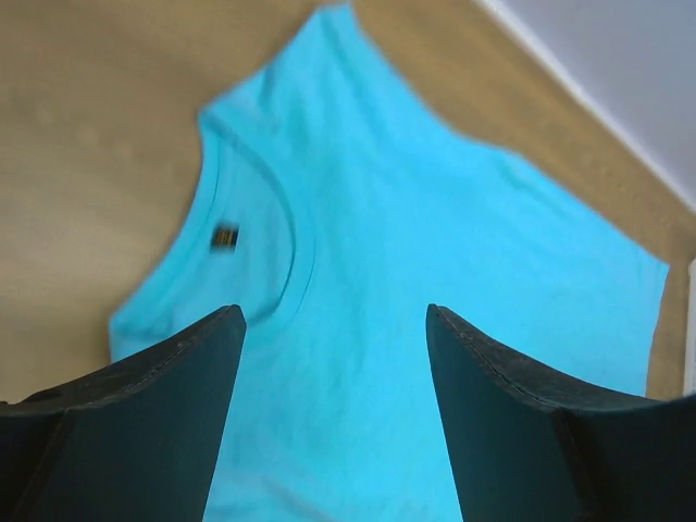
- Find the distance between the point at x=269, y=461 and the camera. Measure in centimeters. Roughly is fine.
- 30 centimeters.
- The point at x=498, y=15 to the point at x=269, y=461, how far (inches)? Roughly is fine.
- 19 inches.
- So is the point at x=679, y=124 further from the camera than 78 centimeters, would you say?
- No.
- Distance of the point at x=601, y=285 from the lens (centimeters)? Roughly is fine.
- 53 centimeters.
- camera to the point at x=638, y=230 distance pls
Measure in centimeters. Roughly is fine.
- 58 centimeters.
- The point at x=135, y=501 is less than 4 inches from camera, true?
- Yes.
